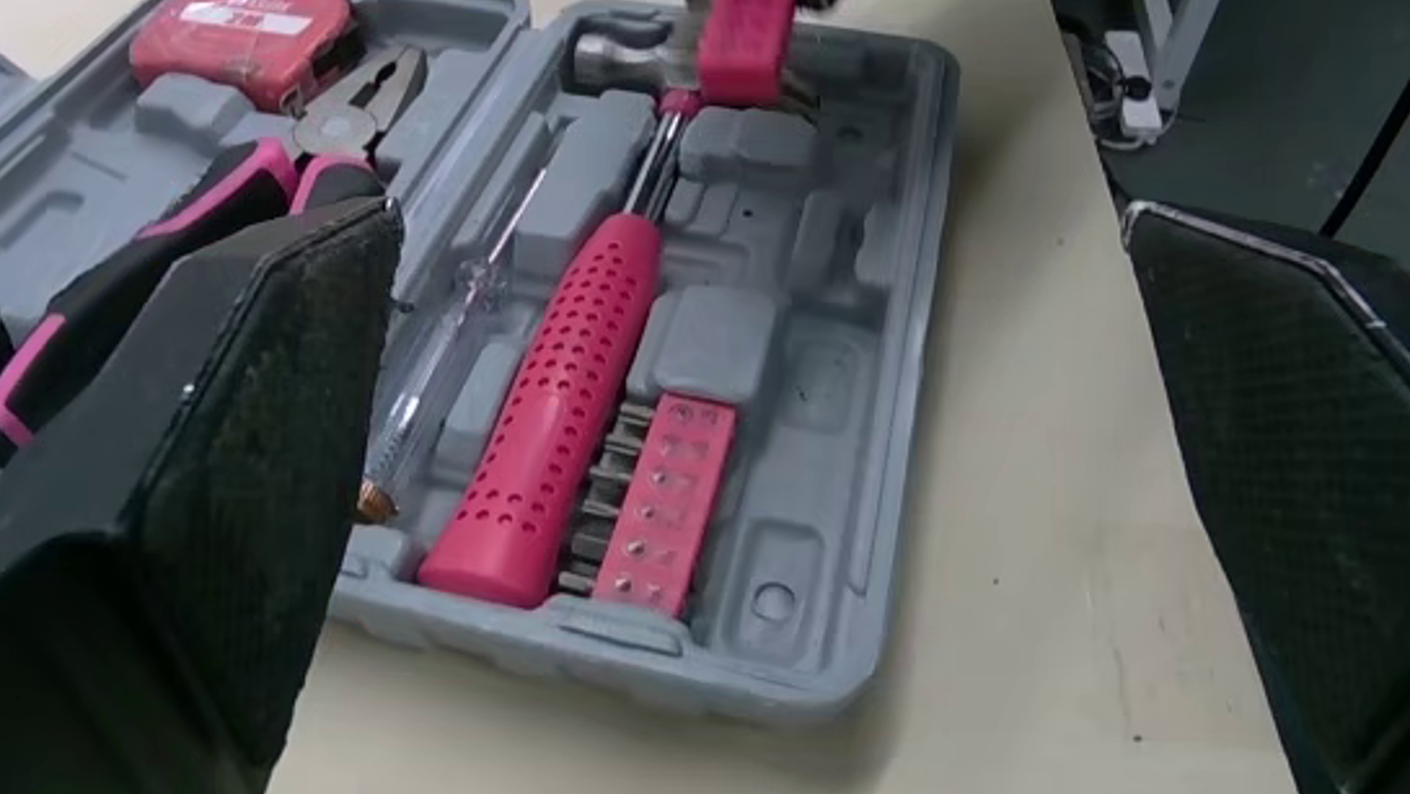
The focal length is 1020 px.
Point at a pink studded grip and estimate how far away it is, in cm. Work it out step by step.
Position in the image: (560, 389)
Endpoints: (510, 387), (606, 433)
Span in pixels = √((606 − 510)² + (433 − 387)²) = 106 px
Physical span ≈ 2.2 cm
Depth = focal length × physical span ÷ span in pixels = 1020 × 2.2 ÷ 106 = 21.2 cm
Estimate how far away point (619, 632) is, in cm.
16.6
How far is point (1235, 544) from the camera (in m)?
0.081
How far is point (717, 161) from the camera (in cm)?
25.7
